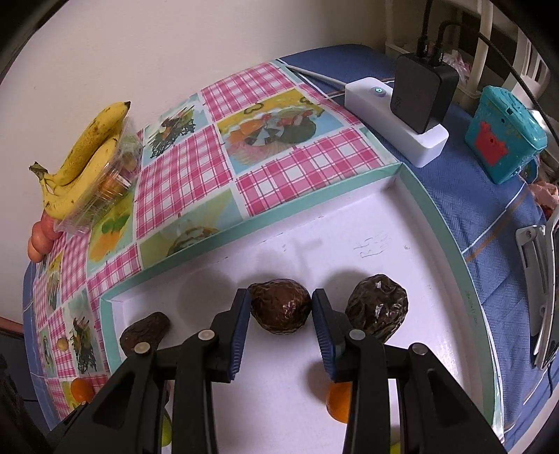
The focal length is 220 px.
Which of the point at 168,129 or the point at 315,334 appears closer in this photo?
the point at 315,334

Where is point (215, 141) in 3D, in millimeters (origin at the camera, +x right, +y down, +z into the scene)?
(-72, -113, 221)

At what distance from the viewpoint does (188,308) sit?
0.159m

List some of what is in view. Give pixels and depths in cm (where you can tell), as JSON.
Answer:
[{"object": "dark avocado", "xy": [281, 309], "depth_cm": 11.5}, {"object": "black charger", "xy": [409, 112], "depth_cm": 13.3}, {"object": "teal box", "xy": [503, 136]}, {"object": "tray", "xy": [437, 218], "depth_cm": 11.4}]

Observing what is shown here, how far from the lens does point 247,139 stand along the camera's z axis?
0.203 m

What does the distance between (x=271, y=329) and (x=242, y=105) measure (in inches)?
10.46

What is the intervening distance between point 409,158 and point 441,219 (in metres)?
0.082

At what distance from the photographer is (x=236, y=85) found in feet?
0.855

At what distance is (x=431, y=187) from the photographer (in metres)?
0.151

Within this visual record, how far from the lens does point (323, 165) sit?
0.170 meters

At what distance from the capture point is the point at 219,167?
195mm

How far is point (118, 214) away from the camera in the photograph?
0.737ft

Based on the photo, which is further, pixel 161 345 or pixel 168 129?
pixel 168 129

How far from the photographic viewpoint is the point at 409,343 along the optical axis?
0.377ft

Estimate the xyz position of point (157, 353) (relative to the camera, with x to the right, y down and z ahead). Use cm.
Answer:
(-4.7, 4.4, 6.6)

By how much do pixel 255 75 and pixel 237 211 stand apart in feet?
0.805

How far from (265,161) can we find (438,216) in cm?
14.8

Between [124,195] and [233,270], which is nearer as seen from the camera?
[233,270]
